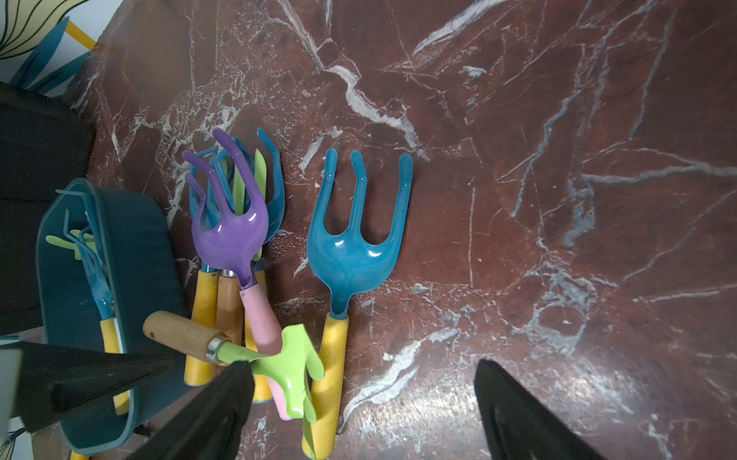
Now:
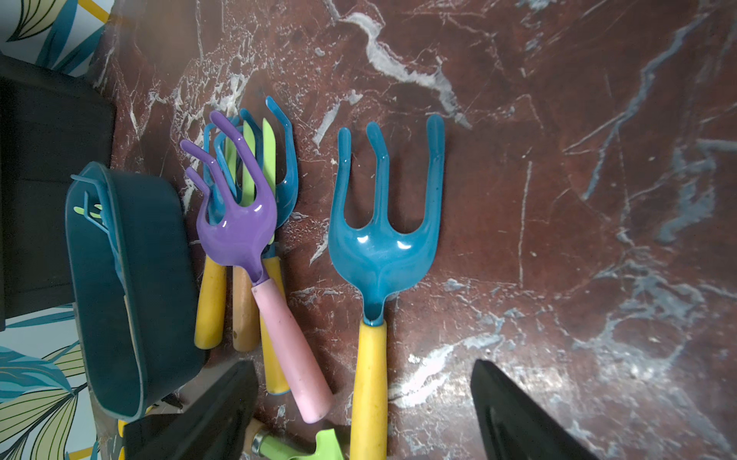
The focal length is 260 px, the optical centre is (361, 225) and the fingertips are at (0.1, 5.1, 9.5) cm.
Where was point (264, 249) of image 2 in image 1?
[252, 260]
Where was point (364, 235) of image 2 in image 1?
[339, 241]
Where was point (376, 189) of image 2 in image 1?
[353, 203]
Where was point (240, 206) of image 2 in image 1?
[234, 215]
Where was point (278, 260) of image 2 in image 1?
[263, 274]
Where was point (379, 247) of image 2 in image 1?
[350, 252]
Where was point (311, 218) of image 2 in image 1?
[296, 234]
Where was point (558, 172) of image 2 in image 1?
[493, 196]
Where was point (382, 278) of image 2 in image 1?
[350, 279]
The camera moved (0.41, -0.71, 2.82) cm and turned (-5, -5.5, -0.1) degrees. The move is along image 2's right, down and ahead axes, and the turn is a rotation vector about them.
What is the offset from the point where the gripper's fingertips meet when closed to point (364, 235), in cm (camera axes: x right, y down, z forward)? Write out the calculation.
In image 1: (339, 241)
Lens distortion: small, but non-square pixels can throw off triangulation
Estimated depth: about 16.6 cm
Right of the camera = (x - centre x) * depth / focal length = (364 - 361) * 16.6 / 260 = 0.2 cm
Down from the camera = (y - centre y) * depth / focal length = (235 - 225) * 16.6 / 260 = 0.6 cm
Offset = (right, down, depth) - fingertips = (0.2, 0.6, 16.6) - (0.1, 5.1, 9.5) = (0.1, -4.5, 7.1) cm
Between the fingers? no
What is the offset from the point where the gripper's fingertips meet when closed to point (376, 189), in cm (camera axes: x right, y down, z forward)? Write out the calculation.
In image 1: (353, 203)
Lens distortion: small
Without the rotation = (353, 203) rotated by (5, 5.5, 0.1) degrees = (378, 180)
Disparity in y = 180 - 189 = -9 px, too small to triangulate
Estimated depth: about 16.4 cm
Right of the camera: about 0.9 cm
Down from the camera: about -2.1 cm
Offset = (right, down, depth) - fingertips = (0.9, -2.1, 16.4) - (0.1, 5.1, 9.5) = (0.8, -7.2, 6.9) cm
Between the fingers? no
